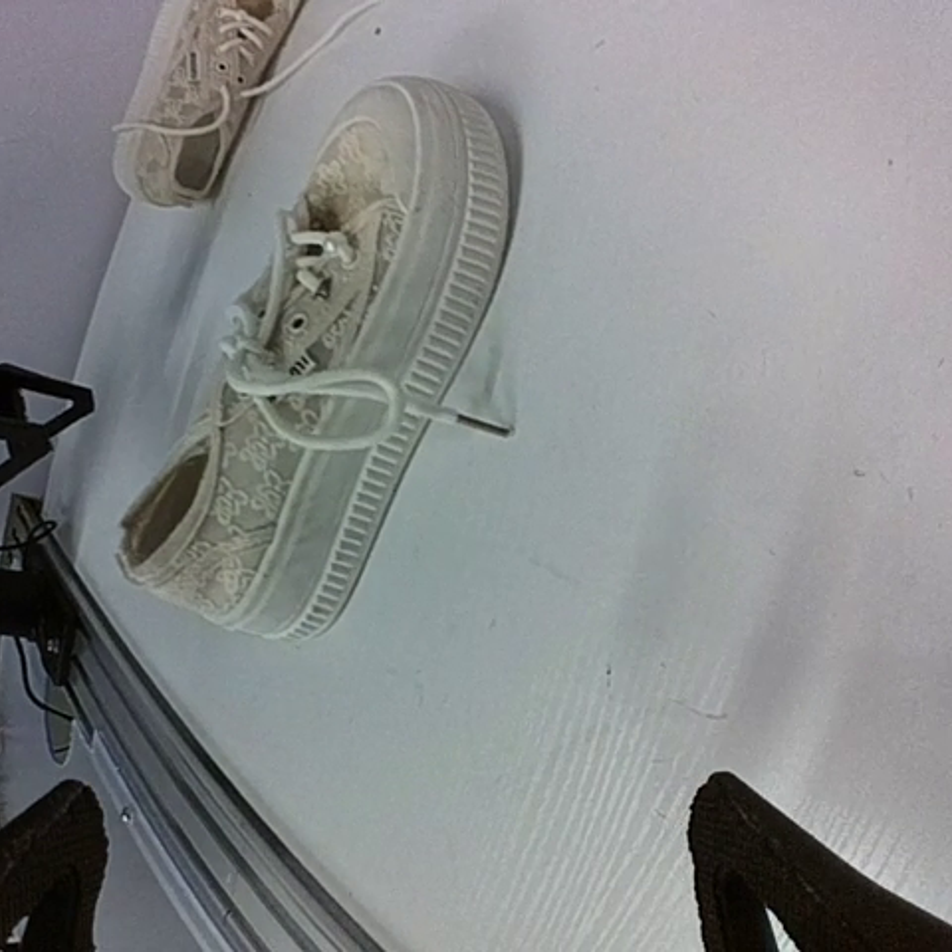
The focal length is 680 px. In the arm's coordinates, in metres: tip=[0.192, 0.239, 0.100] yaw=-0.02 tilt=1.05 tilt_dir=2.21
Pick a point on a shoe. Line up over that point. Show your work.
Shoe: pixel (256, 526)
Where the gripper would land: (695, 742)
Error right in the image ≈ -0.126 m
Error up in the image ≈ 0.073 m
Image right, in the arm's axes = (cos(yaw), sin(yaw)) = (cos(-0.02), sin(-0.02)) = (1.000, -0.020)
Image up, in the arm's axes = (-sin(yaw), cos(yaw)) = (0.020, 1.000)
Move = error right × image right + error up × image up = -0.126 × (1.000, -0.020) + 0.073 × (0.020, 1.000) = (-0.125, 0.076) m
Target = tip + move = (0.192, 0.239) + (-0.125, 0.076) = (0.067, 0.315) m
Length of the move = √((-0.125)² + 0.076²) = 0.146 m
Lined up to begin with (within 0.02 m)? 0.146 ≥ 0.02, so no
